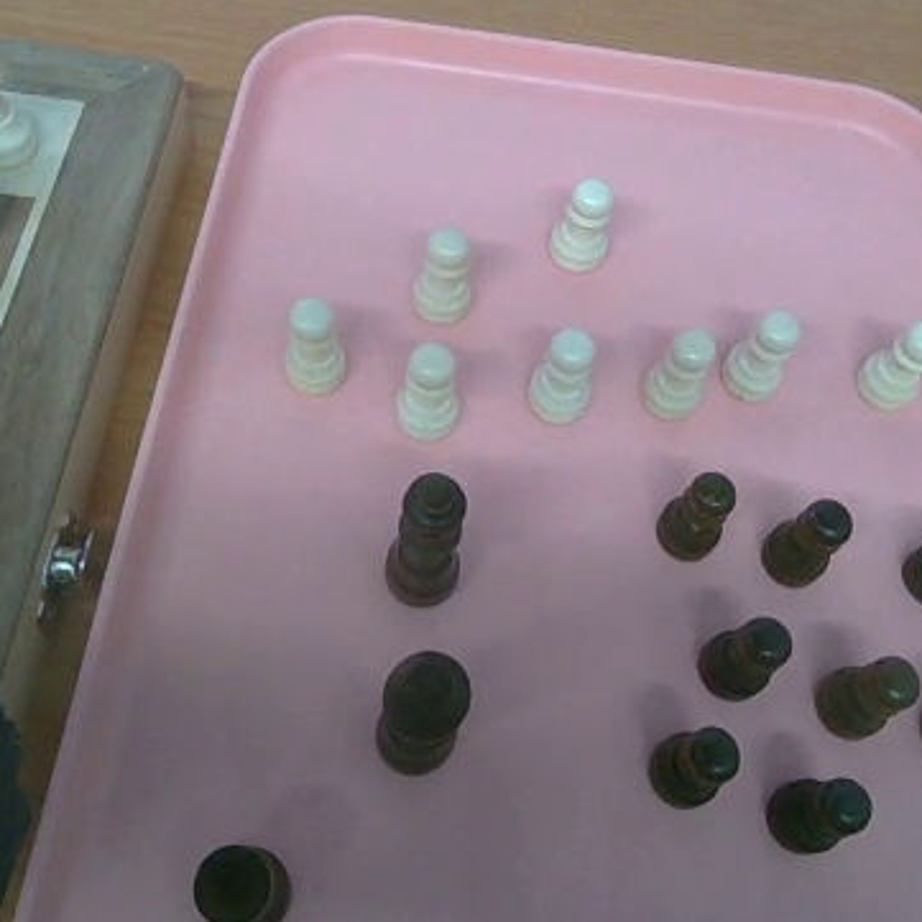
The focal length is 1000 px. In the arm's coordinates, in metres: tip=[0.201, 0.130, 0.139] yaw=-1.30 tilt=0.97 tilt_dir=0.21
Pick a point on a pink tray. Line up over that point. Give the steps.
Pink tray: at (522, 879)
Spot straight below the gripper: (445, 867)
Error right in the picture ≈ 0.016 m
Error up in the picture ≈ -0.002 m
Picture right, in the arm's axes = (cos(yaw), sin(yaw)) = (cos(-1.30), sin(-1.30)) = (0.267, -0.964)
Picture up, in the arm's axes = (-sin(yaw), cos(yaw)) = (0.964, 0.267)
Move = error right × picture right + error up × picture up = 0.016 × (0.267, -0.964) + (-0.002) × (0.964, 0.267) = (0.002, -0.016) m
Goal = tip + move = (0.201, 0.130) + (0.002, -0.016) = (0.203, 0.114) m
Distance to move = √(0.002² + (-0.016)²) = 0.016 m
Lined up before the move (within 0.02 m)? 0.016 < 0.02, so yes
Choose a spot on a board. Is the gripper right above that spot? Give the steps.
Board: at (11, 335)
Spot straight below the gripper: (445, 867)
Error right in the picture ≈ -0.107 m
Error up in the picture ≈ 0.108 m
Picture right, in the arm's axes = (cos(yaw), sin(yaw)) = (cos(-1.30), sin(-1.30)) = (0.267, -0.964)
Picture up, in the arm's axes = (-sin(yaw), cos(yaw)) = (0.964, 0.267)
Move = error right × picture right + error up × picture up = -0.107 × (0.267, -0.964) + 0.108 × (0.964, 0.267) = (0.076, 0.132) m
Goal = tip + move = (0.201, 0.130) + (0.076, 0.132) = (0.277, 0.262) m
Distance to move = √(0.076² + 0.132²) = 0.152 m
Lined up (within 0.02 m)? 0.152 ≥ 0.02, so no
